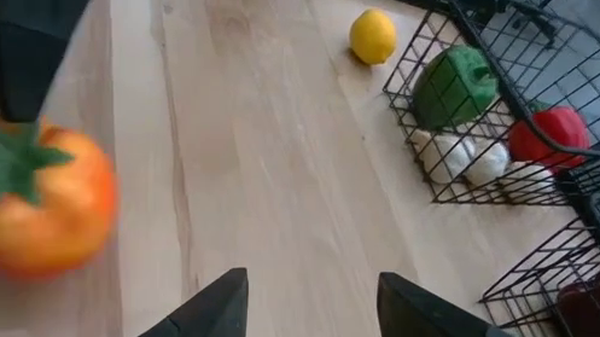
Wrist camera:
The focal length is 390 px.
Input: Say the gripper slides left. Does it end up farther from the green fruit at (455, 87)?
1: No
2: Yes
Output: 2
Input: The whitish garlic bulb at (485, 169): move left or right to align with the gripper?
1: right
2: left
Output: 2
Input: Image-space vertical direction of the green fruit at (455, 87) relative to the whitish garlic bulb: up or down?
1: up
2: down
Output: 1
Input: If the gripper moves 200 millimetres straight forward, do its fingertips undershoot the position level with the green fruit at (455, 87)?
1: Yes
2: No
Output: 1
